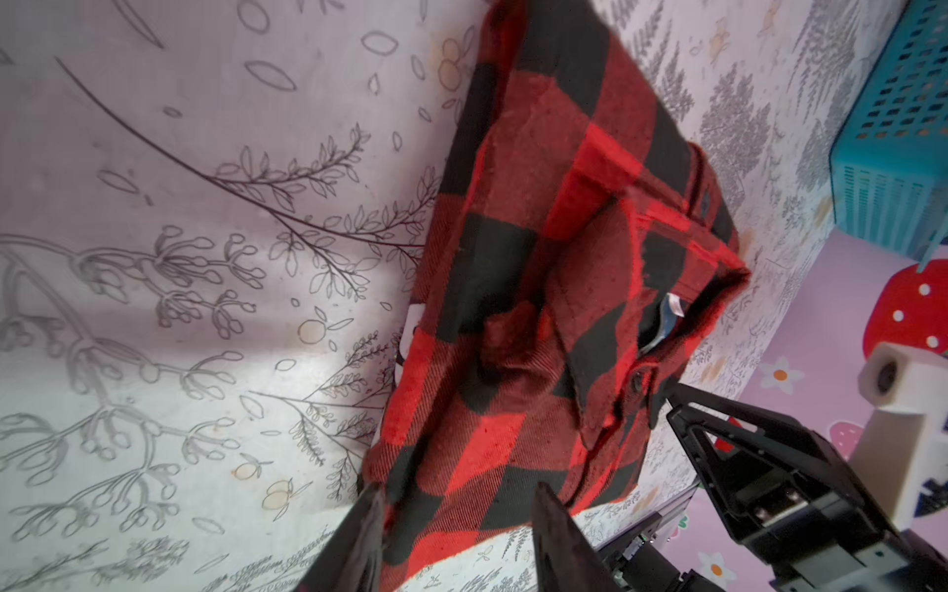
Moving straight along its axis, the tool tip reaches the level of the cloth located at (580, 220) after 5.9 cm.
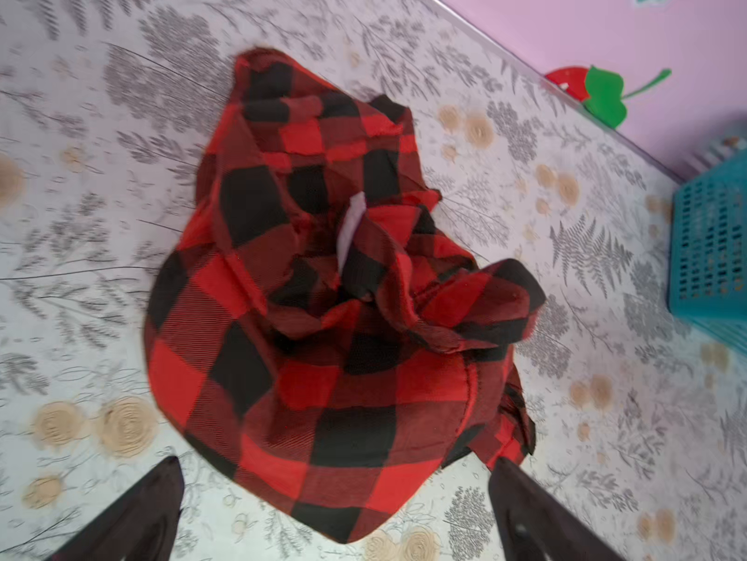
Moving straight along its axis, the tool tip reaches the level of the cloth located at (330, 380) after 9.8 cm.
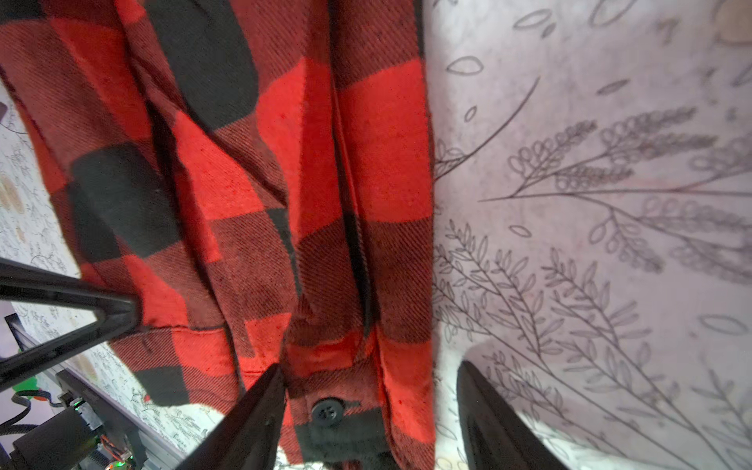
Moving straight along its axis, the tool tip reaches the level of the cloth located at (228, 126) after 3.6 cm.
